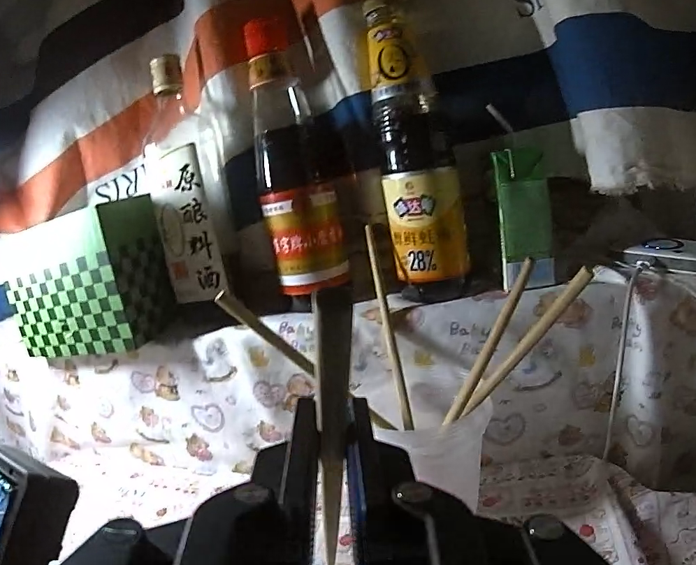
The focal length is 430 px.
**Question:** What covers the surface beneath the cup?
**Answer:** The surface is covered with a light cloth printed with small, colorful designs.

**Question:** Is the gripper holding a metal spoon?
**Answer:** No, the gripper is not holding a metal spoon.

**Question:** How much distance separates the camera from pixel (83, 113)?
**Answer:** ~37.1 cm

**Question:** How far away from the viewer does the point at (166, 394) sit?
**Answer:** ~37.2 cm

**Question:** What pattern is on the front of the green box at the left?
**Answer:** Checkered

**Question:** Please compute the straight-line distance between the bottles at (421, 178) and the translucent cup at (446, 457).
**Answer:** ~19.0 cm

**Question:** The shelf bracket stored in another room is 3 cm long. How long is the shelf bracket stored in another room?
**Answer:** The shelf bracket is 3 cm long.

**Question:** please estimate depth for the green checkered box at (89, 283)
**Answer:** ~32.6 cm

